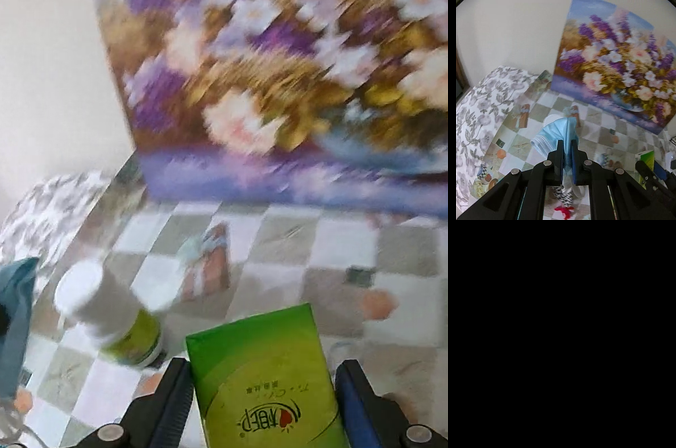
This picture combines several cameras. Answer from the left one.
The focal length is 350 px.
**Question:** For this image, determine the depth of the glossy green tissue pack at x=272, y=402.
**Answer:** Somewhere near 3.9 in.

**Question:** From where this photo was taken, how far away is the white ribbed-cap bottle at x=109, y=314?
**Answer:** 9.9 in from the camera.

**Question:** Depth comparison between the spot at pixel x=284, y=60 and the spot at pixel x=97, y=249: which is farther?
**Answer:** The more distant is the spot at pixel x=97, y=249.

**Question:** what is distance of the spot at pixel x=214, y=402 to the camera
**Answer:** Estimated at 4.0 in.

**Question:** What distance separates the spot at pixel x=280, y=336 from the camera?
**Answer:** It's 4.3 in away.

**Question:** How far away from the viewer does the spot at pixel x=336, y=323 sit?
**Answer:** Close to 10.6 in.

